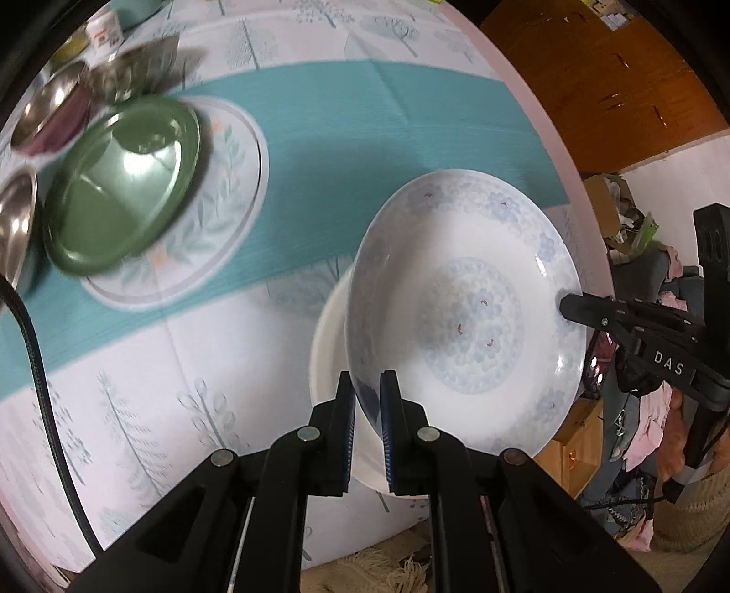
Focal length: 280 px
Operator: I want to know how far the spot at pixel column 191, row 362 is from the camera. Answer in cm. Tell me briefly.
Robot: 17.0cm from the camera.
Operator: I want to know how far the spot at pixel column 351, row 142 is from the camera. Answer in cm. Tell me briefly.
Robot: 21.6cm from the camera.
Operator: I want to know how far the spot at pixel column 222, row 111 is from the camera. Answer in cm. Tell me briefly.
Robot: 18.3cm from the camera.
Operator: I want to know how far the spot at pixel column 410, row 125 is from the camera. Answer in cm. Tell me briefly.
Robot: 23.6cm from the camera.
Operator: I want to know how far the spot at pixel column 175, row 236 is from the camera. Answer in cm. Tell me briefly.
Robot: 17.1cm from the camera.
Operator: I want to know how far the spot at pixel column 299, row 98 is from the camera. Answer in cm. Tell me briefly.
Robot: 20.4cm from the camera.
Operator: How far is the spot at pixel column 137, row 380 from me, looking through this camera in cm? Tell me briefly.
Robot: Its depth is about 15.5cm.
